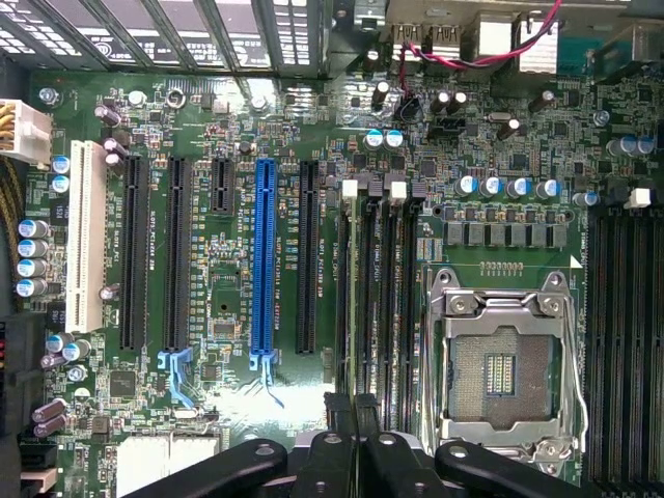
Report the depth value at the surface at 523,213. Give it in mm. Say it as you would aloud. two hundred two millimetres
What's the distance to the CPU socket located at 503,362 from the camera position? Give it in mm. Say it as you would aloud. one hundred ninety-nine millimetres
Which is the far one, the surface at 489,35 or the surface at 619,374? the surface at 619,374
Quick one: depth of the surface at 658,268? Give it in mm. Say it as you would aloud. two hundred three millimetres
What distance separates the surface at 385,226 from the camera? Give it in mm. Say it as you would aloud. one hundred ninety-eight millimetres
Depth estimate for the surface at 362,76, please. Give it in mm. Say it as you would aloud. two hundred millimetres
